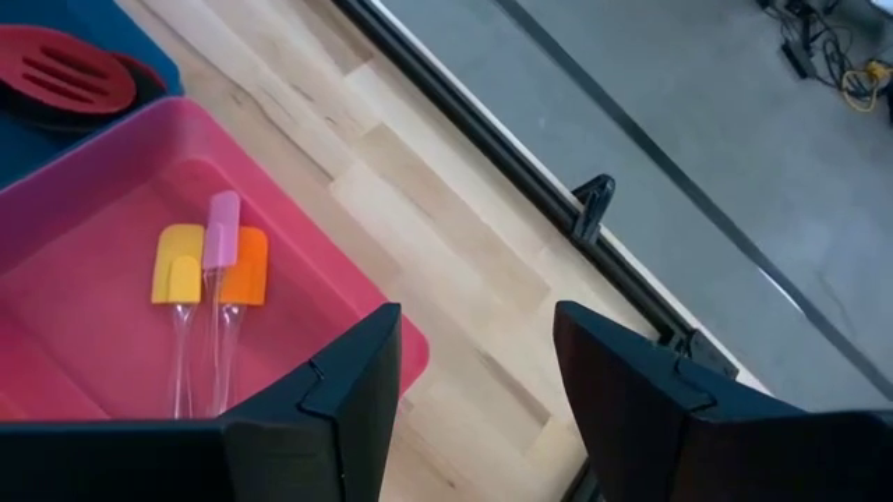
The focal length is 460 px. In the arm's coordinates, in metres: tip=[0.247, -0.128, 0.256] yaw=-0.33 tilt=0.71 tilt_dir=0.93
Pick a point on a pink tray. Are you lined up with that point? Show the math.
Pink tray: pixel (84, 195)
Where the gripper would land if lowered vertically: (371, 370)
Error right in the image ≈ -0.207 m
Error up in the image ≈ 0.112 m
Image right, in the arm's axes = (cos(yaw), sin(yaw)) = (cos(-0.33), sin(-0.33)) = (0.946, -0.324)
Image up, in the arm's axes = (-sin(yaw), cos(yaw)) = (0.324, 0.946)
Move = error right × image right + error up × image up = -0.207 × (0.946, -0.324) + 0.112 × (0.324, 0.946) = (-0.160, 0.173) m
Goal = tip + move = (0.247, -0.128) + (-0.160, 0.173) = (0.087, 0.045) m
Length of the move = √((-0.160)² + 0.173²) = 0.236 m
Lined up (within 0.02 m)? 0.236 ≥ 0.02, so no
